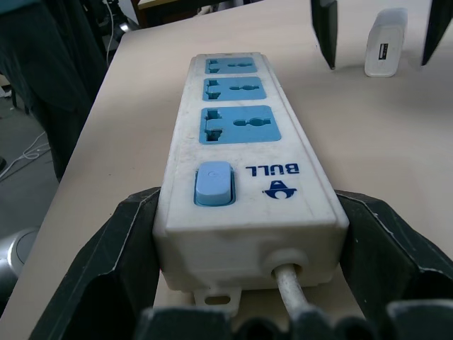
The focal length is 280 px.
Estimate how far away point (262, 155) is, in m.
0.097
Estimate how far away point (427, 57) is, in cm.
19.1
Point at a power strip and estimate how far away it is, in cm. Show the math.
Location: (244, 178)
Edge pixels: (162, 184), (318, 160)
Span in the image = sqrt((318 - 162)**2 + (184 - 160)**2) = 158 px
Actual span ~ 5.1 cm
Depth = focal length * actual span / span in the image = 280 * 5.1 / 158 = 9.0 cm
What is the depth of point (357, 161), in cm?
13.9
